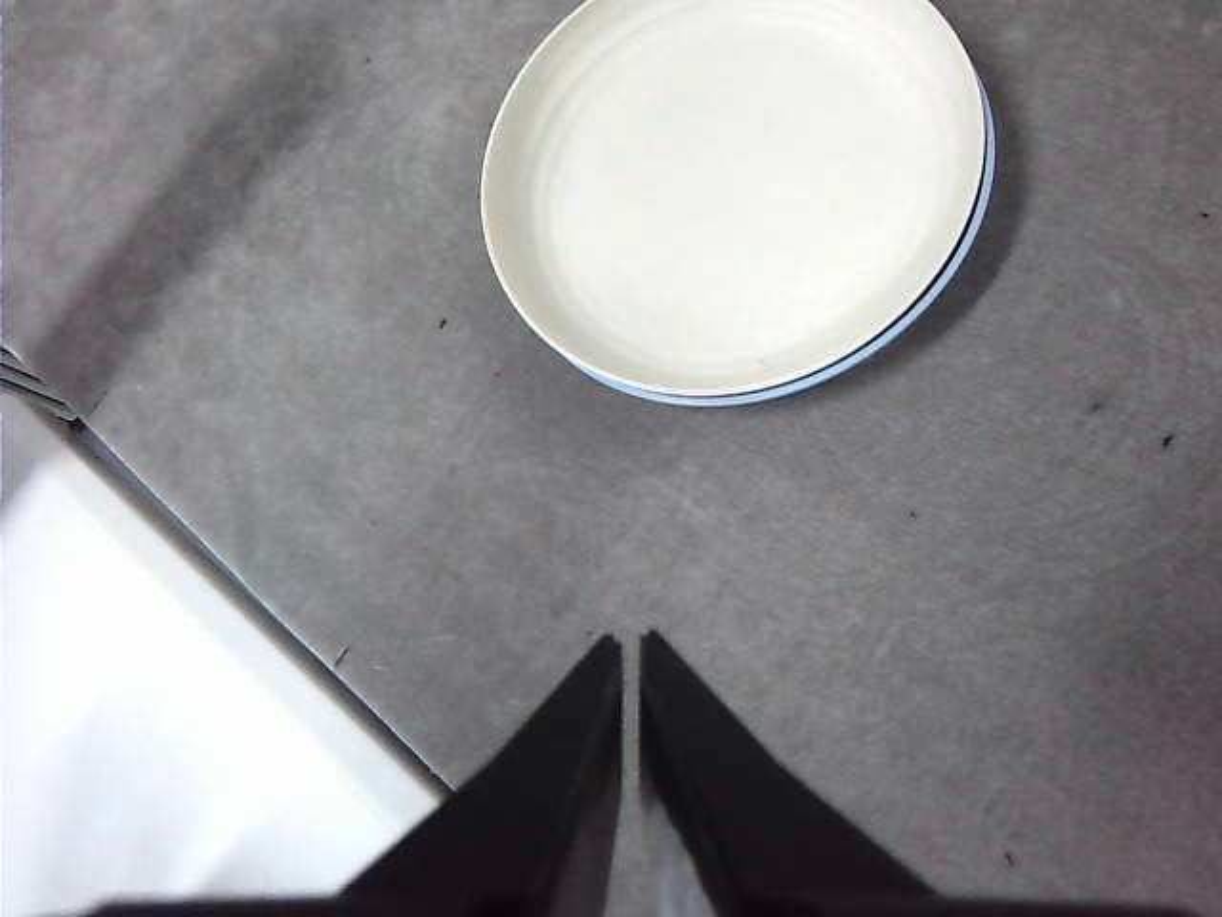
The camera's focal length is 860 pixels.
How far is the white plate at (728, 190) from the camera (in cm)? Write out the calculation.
Physical span ≈ 20.8 cm
Edges: (482, 198), (976, 198)
Apparent span = 976 − 482 = 494 px
Depth = focal length × physical span ÷ apparent span = 860 × 20.8 ÷ 494 = 36.2 cm
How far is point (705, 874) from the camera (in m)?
0.075
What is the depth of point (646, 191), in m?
0.383
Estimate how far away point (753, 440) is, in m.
0.339
